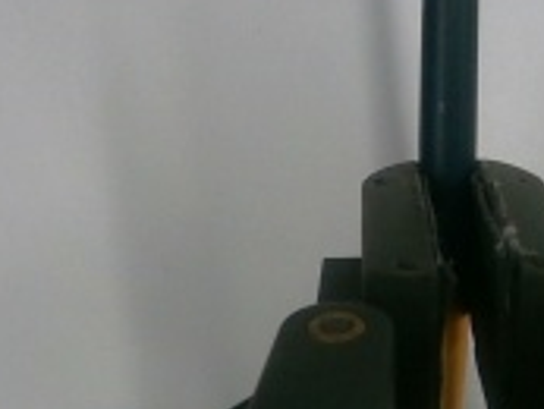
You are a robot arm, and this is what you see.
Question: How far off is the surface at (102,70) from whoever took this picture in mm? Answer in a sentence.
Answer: From the look of it, the surface at (102,70) is 176mm from the camera.

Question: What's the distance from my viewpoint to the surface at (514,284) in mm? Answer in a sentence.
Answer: Seen from the camera, the surface at (514,284) lies at a depth of 73mm.

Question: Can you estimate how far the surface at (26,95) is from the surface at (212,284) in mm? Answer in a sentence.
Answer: The Euclidean distance from the surface at (212,284) to the surface at (26,95) measures 67mm.

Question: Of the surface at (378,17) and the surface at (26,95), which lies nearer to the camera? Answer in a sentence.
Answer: Out of the surface at (378,17) and the surface at (26,95), closest to the camera is the surface at (378,17).

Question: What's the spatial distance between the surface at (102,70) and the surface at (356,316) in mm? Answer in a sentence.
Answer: From the surface at (102,70) to the surface at (356,316) it is 120mm.

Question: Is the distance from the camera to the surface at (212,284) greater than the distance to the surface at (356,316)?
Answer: yes

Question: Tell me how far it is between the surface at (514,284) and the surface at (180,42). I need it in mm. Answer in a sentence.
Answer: The distance from the surface at (514,284) to the surface at (180,42) is 118mm.

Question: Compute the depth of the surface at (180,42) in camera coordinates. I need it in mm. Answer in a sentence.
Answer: The photo places the surface at (180,42) at a depth of 170mm.

